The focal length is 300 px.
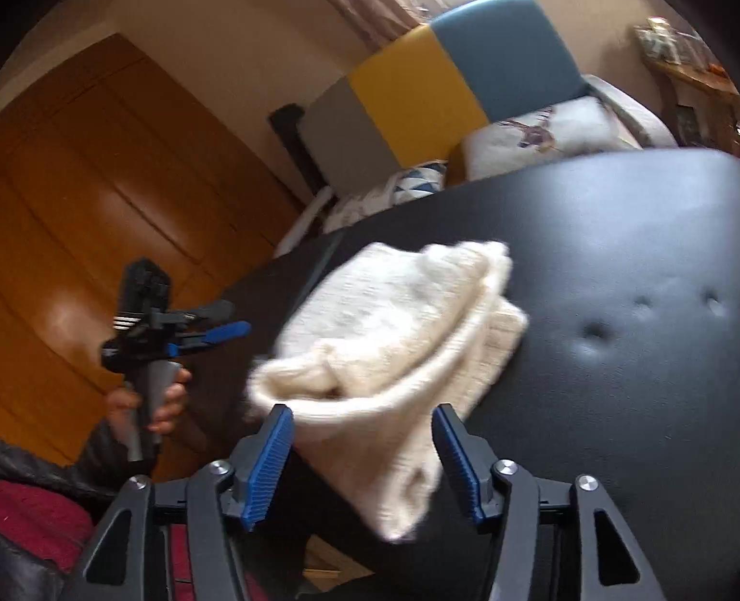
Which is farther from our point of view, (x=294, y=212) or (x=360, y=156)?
(x=294, y=212)

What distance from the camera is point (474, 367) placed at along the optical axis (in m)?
0.24

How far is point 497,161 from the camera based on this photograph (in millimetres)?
663

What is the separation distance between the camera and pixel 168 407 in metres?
0.23

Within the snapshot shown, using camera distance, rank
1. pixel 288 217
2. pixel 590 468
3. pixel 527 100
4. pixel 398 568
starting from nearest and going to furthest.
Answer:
pixel 590 468 → pixel 398 568 → pixel 527 100 → pixel 288 217

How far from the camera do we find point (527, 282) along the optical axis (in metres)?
0.28

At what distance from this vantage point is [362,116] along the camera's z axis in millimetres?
957

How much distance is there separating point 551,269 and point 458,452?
0.27 meters

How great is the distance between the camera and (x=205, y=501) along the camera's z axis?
0.06 m

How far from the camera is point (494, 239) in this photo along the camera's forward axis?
1.177 feet

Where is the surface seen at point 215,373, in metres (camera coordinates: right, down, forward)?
(-0.389, 0.178, 0.661)

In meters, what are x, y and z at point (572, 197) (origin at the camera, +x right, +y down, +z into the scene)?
(0.270, -0.144, 0.314)

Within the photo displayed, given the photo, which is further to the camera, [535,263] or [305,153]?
[305,153]

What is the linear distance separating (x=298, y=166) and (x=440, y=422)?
1454mm

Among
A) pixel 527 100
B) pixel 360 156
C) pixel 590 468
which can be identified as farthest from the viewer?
pixel 360 156

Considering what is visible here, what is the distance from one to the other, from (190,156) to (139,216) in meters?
0.45

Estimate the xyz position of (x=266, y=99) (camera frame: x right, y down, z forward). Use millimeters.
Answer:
(-519, -1062, 1220)

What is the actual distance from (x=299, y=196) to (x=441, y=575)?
1.93 metres

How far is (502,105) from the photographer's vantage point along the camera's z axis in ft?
2.30

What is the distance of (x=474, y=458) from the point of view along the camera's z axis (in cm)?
7.6

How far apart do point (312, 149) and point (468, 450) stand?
132.2 cm

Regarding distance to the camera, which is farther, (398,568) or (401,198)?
(401,198)

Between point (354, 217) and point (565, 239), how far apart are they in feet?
2.50
